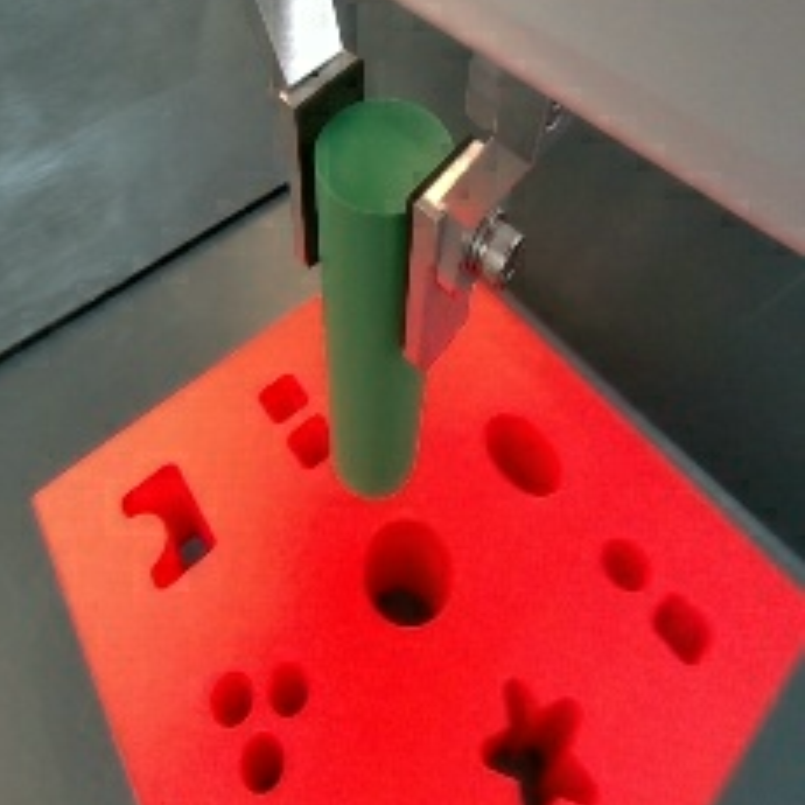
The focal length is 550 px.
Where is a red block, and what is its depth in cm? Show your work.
Position in the image: (551, 635)
Opposite edges: (57, 568), (775, 568)
Span in the image = 775 - 57 = 718 px
Real span: about 28.5 cm
Distance from the camera = focal length * real span / span in the image = 550 * 28.5 / 718 = 21.8 cm
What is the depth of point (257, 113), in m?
0.41
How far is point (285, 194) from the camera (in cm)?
41.6
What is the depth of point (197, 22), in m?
0.40
